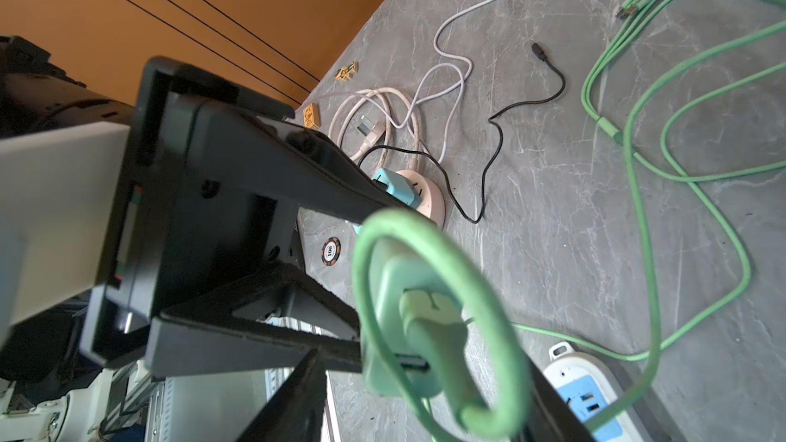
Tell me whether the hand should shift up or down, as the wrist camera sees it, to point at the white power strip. Down
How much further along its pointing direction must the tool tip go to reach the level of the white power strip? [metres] 0.077 metres
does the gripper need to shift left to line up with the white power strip No
